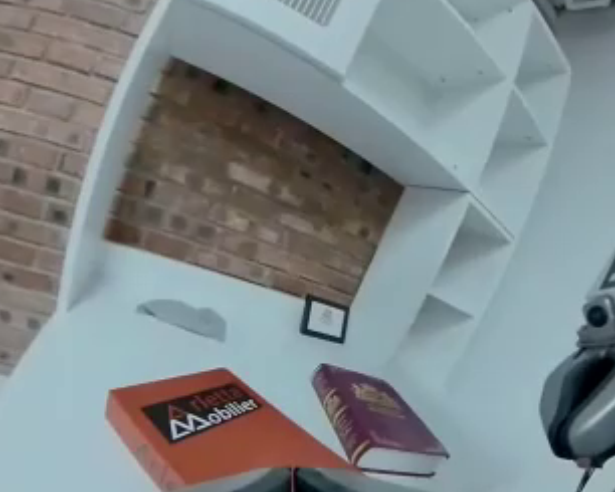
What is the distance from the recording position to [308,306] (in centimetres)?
82.5

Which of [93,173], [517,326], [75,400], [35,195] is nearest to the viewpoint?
[75,400]

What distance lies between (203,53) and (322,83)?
0.245m

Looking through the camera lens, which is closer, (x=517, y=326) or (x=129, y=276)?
(x=129, y=276)

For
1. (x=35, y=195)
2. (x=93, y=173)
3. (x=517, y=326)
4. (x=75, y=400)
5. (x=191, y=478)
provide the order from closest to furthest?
(x=191, y=478)
(x=75, y=400)
(x=93, y=173)
(x=35, y=195)
(x=517, y=326)

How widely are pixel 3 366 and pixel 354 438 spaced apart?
934 millimetres

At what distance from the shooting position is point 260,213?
0.820m

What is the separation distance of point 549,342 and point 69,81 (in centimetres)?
155.7

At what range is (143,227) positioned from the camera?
0.696 metres

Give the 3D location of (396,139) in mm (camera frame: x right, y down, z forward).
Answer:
(187, -227, 639)

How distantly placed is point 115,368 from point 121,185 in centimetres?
49.2

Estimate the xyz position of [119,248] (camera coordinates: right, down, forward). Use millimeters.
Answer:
(-413, -10, 609)

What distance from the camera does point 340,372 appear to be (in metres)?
0.520

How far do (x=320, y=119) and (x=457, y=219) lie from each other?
1.304 feet

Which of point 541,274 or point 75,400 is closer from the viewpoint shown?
point 75,400

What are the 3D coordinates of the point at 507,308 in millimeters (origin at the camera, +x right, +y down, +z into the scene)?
(761, 205, 1033)

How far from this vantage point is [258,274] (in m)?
0.849

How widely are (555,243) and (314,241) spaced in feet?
2.929

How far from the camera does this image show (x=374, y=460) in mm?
321

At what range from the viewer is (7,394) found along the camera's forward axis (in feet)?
0.628

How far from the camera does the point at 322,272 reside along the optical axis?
93.8cm

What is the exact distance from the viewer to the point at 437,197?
0.787 metres

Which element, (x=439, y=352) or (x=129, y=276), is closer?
(x=129, y=276)
